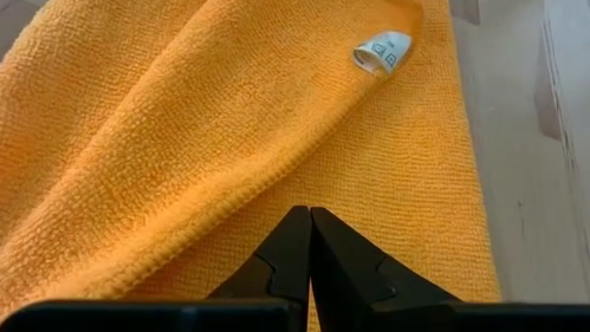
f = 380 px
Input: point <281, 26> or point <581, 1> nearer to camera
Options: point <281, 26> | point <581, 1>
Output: point <281, 26>
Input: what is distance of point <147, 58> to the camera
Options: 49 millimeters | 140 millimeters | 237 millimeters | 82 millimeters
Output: 140 millimeters
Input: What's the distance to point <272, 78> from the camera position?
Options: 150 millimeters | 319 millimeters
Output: 150 millimeters
